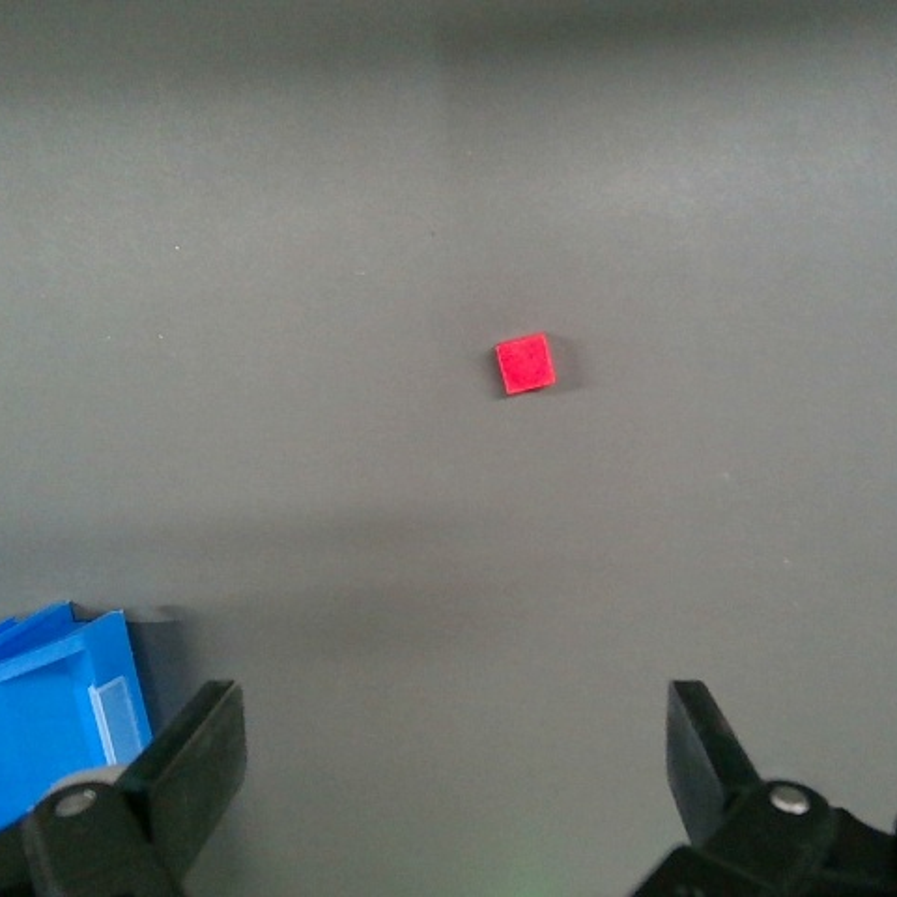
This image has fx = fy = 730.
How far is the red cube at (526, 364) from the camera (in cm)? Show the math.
Actual span: about 4.0 cm
Edges: (520, 336), (532, 389)
Span in pixels = sqrt((532 - 520)^2 + (389 - 336)^2) = 54 px
Distance from the camera = focal length * actual span / span in pixels = 730 * 4.0 / 54 = 54.1 cm
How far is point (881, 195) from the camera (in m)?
0.508
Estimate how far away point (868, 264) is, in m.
0.518
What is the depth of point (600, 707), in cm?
60.3
